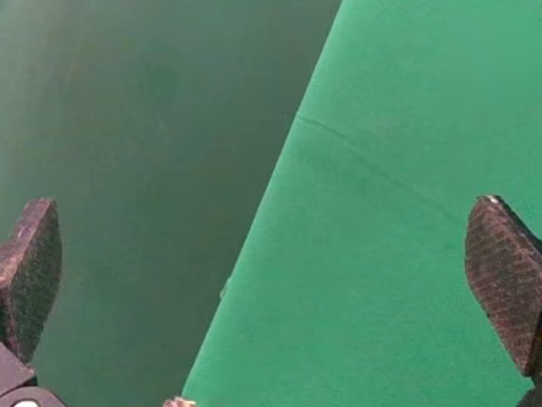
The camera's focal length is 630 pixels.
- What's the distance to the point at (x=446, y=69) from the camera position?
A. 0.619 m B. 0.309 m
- B. 0.309 m
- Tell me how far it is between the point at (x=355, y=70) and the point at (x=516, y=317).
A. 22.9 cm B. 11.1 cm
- A. 22.9 cm
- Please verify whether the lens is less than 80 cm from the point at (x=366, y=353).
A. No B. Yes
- B. Yes
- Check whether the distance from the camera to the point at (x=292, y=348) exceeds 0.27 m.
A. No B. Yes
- B. Yes
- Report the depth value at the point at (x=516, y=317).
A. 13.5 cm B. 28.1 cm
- A. 13.5 cm
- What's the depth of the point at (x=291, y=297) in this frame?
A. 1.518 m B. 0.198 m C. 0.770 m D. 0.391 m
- D. 0.391 m
